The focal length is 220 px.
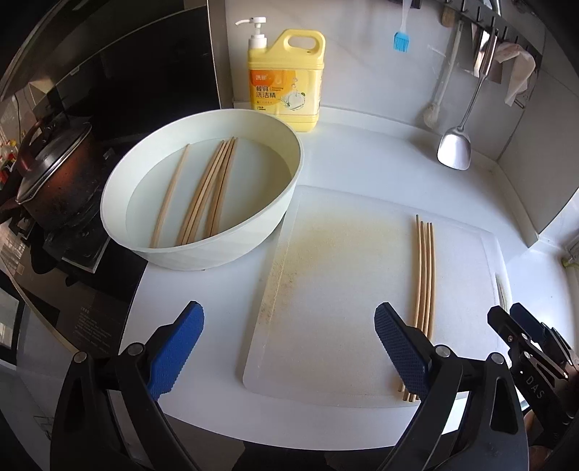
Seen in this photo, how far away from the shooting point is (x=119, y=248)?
0.880 ft

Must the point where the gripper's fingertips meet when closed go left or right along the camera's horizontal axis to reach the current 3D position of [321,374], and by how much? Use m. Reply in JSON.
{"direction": "right", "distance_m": 0.031}

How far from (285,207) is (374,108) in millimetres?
368

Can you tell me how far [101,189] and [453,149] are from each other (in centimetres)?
68.6

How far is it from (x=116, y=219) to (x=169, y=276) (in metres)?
0.115

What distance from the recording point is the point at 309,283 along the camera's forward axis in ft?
0.780

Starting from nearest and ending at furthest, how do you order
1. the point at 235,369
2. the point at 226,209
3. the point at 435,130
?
the point at 235,369 < the point at 226,209 < the point at 435,130

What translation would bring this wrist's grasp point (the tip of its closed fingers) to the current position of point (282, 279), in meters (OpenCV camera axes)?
(-0.008, 0.006, 0.110)

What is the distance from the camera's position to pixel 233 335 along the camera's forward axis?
0.212 meters

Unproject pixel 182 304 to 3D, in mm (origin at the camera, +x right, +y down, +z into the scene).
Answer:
(-124, 72, 228)

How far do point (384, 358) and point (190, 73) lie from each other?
55.8 centimetres

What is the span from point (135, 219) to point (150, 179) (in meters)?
0.084

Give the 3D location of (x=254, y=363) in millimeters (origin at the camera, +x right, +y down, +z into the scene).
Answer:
(-35, 119, 192)

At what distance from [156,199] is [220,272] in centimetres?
16.0

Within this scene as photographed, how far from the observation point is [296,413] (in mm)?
167

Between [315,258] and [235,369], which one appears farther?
[315,258]

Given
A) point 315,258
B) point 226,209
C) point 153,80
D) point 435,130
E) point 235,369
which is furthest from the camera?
point 435,130

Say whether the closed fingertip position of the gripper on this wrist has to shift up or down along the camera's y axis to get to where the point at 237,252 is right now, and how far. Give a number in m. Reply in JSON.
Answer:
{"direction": "up", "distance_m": 0.023}

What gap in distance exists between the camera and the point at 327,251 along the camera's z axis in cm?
26.0

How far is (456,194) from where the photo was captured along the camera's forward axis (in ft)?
1.134

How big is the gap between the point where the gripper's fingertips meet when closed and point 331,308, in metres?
0.108

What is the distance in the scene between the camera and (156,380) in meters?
0.056

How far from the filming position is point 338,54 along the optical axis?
322 millimetres

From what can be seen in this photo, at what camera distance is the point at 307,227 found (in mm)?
278

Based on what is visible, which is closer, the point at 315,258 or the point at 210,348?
the point at 210,348

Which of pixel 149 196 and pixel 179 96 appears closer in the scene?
pixel 149 196

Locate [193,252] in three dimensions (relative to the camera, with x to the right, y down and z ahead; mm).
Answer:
(-88, 9, 190)
